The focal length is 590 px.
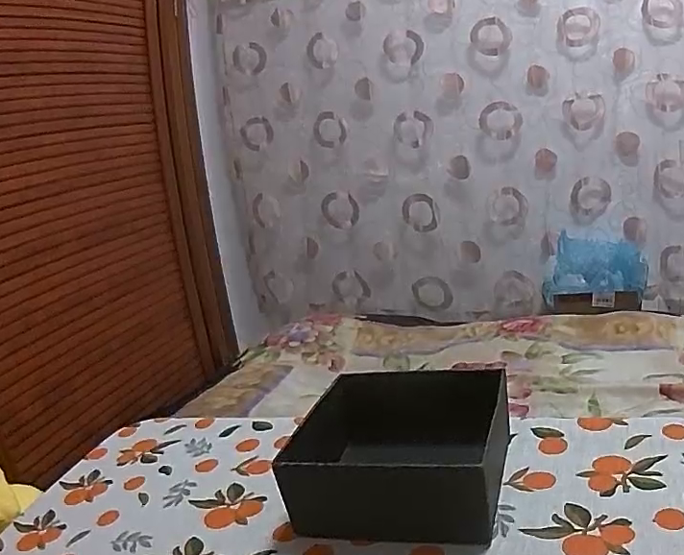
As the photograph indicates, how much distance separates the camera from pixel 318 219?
2.40m

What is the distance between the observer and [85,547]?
38.0 cm

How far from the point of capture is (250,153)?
7.979ft

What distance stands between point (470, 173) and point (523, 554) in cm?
197.7

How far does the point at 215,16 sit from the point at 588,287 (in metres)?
1.88

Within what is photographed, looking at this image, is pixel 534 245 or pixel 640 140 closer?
pixel 640 140

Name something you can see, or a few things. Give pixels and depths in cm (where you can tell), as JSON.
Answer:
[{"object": "floral cover", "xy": [537, 351], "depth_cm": 132.6}, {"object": "open black box", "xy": [397, 453]}]

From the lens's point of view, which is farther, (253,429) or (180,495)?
(253,429)

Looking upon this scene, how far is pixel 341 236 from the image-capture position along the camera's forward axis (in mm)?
2380

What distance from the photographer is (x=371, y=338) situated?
1562 mm

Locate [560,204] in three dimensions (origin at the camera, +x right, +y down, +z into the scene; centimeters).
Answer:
(78.5, -29.3, 207.2)

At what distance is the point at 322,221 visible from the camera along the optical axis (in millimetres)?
2396

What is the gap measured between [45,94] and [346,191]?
141.4 cm

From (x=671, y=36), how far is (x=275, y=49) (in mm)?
1492

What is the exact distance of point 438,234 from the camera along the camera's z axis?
7.365 feet

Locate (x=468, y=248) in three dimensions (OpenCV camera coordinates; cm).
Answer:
(47.3, -11.7, 221.8)

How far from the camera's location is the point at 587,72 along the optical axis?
75.80 inches

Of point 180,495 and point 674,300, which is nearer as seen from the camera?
point 180,495
